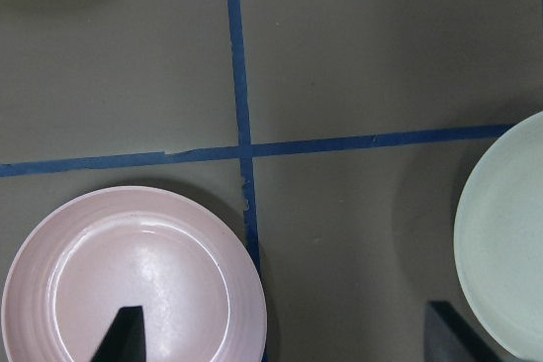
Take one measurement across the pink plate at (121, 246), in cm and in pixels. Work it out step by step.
True span ≈ 19.7 cm
Edge pixels: (5, 286), (260, 286)
Apparent span = 260 − 5 = 255 px
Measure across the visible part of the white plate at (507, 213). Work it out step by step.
True span ≈ 15.5 cm
Edge pixels: (506, 133), (506, 349)
Apparent span = 349 − 133 = 216 px
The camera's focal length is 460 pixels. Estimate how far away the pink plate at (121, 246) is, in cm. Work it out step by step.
Depth = focal length × true span ÷ apparent span = 460 × 19.7 ÷ 255 = 35.5 cm
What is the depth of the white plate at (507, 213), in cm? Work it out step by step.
Depth = focal length × true span ÷ apparent span = 460 × 15.5 ÷ 216 = 33.0 cm
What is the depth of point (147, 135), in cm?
36.9
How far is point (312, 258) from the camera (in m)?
0.366
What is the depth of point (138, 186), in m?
0.349
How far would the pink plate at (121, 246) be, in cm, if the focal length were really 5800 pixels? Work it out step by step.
Depth = focal length × true span ÷ apparent span = 5800 × 19.7 ÷ 255 = 448.1 cm
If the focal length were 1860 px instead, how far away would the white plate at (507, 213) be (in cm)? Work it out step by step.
Depth = focal length × true span ÷ apparent span = 1860 × 15.5 ÷ 216 = 133.5 cm
